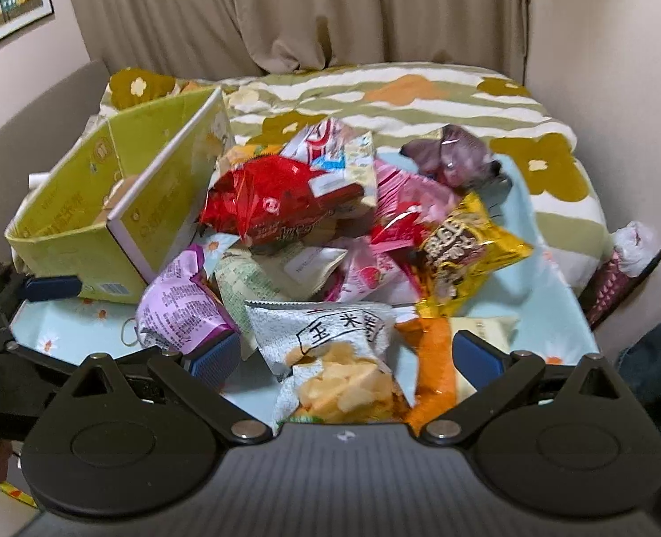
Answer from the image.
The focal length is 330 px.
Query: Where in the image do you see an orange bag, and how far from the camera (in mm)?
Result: (433, 367), 194 millimetres
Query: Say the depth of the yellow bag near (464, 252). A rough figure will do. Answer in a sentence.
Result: Measured from the camera, the yellow bag near (464, 252) is 237 millimetres away.
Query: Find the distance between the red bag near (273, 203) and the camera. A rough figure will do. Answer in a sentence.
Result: The camera is separated from the red bag near (273, 203) by 215 millimetres.
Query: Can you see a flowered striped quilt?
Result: Yes
